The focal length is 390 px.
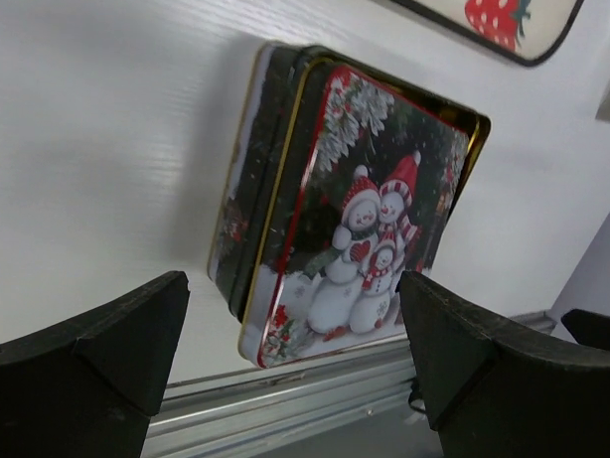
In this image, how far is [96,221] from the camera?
0.733ft

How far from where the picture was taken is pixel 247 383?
0.366 metres

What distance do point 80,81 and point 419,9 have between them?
8.16 inches

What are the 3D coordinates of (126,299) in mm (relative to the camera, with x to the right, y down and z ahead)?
(-50, 20, 109)

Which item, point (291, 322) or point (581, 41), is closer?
point (291, 322)

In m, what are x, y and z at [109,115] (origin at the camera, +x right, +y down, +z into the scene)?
(-0.102, -0.059, 0.203)

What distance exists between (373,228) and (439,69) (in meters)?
0.157

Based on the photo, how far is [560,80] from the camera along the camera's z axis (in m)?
0.402

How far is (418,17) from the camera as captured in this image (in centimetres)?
27.4

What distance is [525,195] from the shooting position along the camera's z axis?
0.472 m

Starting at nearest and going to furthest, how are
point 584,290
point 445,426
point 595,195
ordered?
point 445,426 → point 595,195 → point 584,290

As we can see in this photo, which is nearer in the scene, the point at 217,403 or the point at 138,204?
the point at 138,204

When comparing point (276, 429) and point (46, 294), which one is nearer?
point (46, 294)

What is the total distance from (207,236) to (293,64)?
12.9cm

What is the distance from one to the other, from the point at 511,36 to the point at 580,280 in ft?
1.902

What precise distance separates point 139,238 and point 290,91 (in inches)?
5.12

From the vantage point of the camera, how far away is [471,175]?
15.47 inches

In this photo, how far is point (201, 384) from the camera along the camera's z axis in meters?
0.331

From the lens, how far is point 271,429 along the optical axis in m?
0.415

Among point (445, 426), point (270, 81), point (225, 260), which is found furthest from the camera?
point (225, 260)

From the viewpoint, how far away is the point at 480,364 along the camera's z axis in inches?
3.12

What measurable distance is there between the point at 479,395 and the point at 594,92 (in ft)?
1.677

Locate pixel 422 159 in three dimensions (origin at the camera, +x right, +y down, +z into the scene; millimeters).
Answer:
(77, -45, 253)
